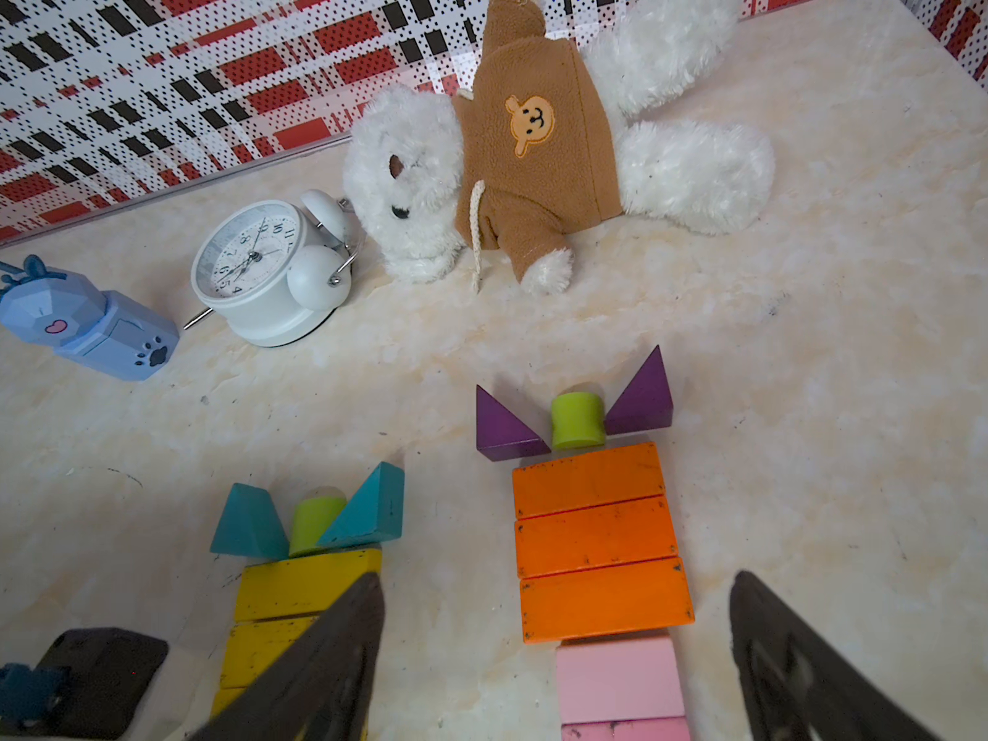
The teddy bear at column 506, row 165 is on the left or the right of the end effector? left
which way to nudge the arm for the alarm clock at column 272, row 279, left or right left
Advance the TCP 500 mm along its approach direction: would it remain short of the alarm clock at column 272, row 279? no
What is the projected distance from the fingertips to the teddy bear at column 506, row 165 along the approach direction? 25.8 cm
